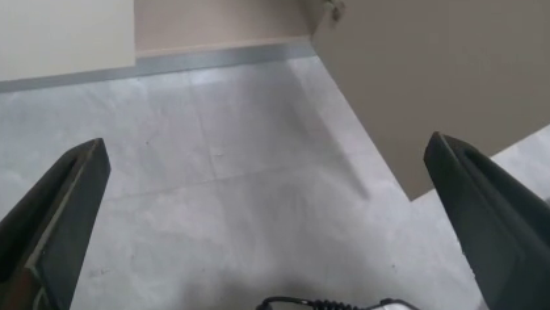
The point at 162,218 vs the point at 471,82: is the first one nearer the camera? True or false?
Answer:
False.
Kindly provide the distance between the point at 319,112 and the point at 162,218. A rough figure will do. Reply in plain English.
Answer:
The distance of the point at 319,112 from the point at 162,218 is about 47 cm.
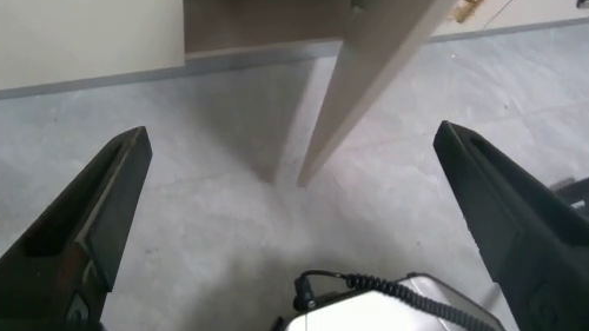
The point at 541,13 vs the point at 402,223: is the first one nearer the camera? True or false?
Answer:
False.
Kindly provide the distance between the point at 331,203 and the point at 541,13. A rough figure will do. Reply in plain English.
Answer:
The distance of the point at 331,203 from the point at 541,13 is about 86 cm.
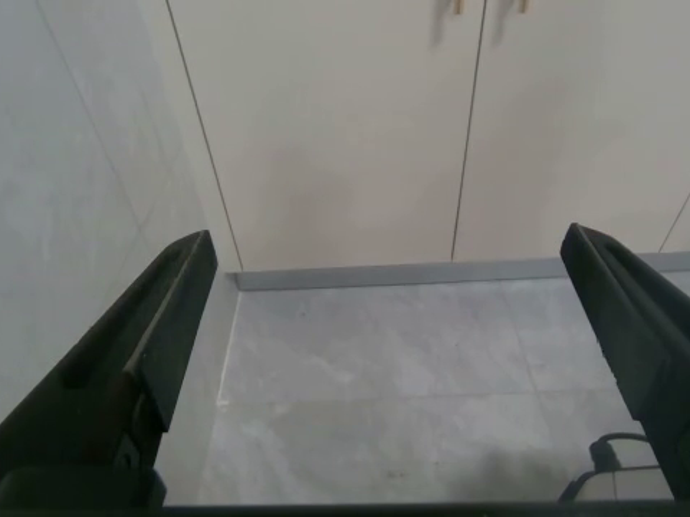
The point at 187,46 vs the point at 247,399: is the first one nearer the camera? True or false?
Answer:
True.
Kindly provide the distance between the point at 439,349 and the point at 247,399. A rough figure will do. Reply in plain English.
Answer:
The distance of the point at 439,349 from the point at 247,399 is about 38 cm.
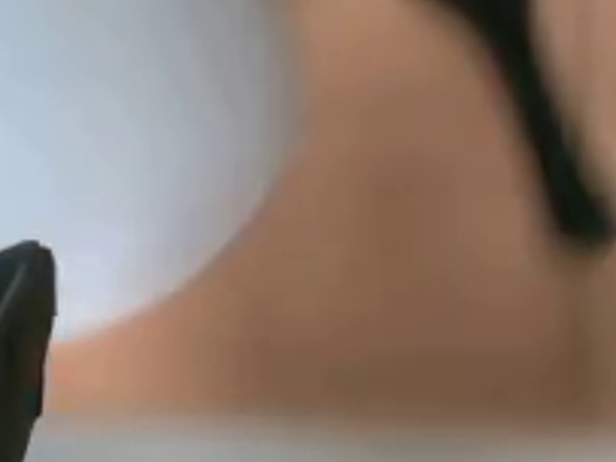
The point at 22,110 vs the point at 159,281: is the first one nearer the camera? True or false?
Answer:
True.
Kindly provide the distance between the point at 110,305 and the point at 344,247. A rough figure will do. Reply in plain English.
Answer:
The distance of the point at 110,305 from the point at 344,247 is about 7 cm.
